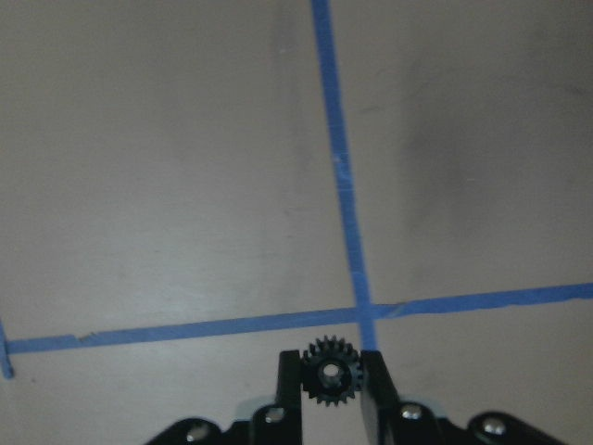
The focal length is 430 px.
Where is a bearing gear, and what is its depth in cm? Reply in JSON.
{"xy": [332, 370], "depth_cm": 15.0}
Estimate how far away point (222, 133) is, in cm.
25.0
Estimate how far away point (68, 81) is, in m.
0.251
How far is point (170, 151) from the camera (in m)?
0.254
